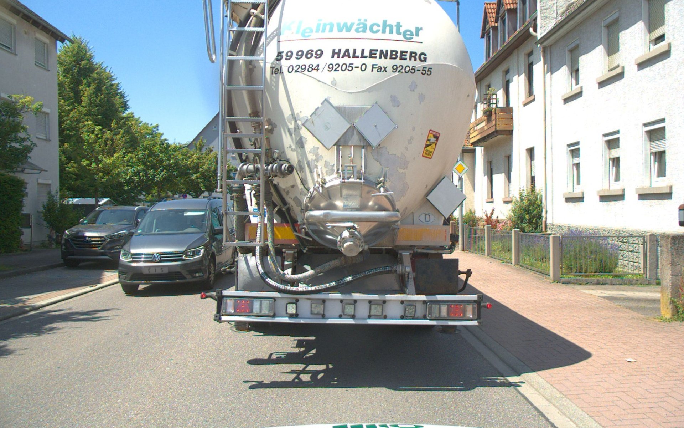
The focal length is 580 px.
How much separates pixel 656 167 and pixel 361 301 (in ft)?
37.0

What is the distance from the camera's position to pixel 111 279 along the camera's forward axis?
13.5 meters

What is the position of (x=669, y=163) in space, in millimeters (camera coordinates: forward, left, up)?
(12617, -7058, 971)

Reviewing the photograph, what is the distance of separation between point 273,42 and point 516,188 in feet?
63.6

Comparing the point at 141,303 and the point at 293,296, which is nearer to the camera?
the point at 293,296

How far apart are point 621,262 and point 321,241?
11.7 m

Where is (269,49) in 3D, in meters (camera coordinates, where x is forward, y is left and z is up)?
(5.19, 0.70, 1.39)

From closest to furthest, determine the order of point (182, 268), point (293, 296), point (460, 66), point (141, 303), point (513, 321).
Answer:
point (293, 296) → point (460, 66) → point (513, 321) → point (141, 303) → point (182, 268)

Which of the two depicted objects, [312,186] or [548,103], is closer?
[312,186]

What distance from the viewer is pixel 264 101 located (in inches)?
207

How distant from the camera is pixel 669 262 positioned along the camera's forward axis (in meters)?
7.59

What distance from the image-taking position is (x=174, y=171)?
26.8 meters

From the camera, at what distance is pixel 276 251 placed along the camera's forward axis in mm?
5293

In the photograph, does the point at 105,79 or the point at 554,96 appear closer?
the point at 554,96

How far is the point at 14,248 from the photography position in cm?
1837

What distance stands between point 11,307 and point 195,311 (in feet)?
10.7

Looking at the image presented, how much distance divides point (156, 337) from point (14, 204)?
13.9 meters

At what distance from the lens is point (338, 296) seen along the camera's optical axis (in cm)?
499

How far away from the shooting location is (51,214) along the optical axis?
22305 millimetres

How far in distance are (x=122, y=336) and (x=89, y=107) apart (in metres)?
38.5

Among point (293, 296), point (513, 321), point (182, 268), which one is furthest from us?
point (182, 268)

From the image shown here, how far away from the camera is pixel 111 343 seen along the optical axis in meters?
6.86

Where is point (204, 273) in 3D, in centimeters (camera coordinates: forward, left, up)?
(1154, 287, -119)
